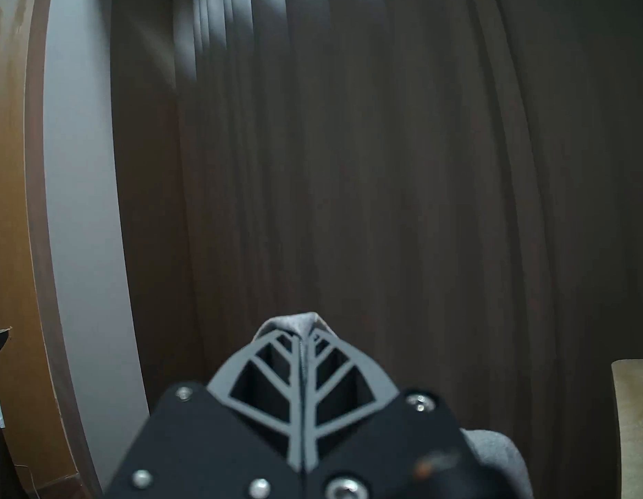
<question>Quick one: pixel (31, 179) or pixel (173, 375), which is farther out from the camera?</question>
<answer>pixel (173, 375)</answer>
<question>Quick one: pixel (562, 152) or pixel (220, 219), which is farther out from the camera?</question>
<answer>pixel (220, 219)</answer>
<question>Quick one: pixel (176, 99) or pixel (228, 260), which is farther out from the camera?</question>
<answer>pixel (176, 99)</answer>
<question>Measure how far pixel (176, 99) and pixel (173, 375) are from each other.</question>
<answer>1.74 meters</answer>
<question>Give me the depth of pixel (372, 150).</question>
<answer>1.12 meters</answer>
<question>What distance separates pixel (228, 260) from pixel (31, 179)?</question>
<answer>0.96 meters</answer>
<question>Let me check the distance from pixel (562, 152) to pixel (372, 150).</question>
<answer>0.56 meters</answer>
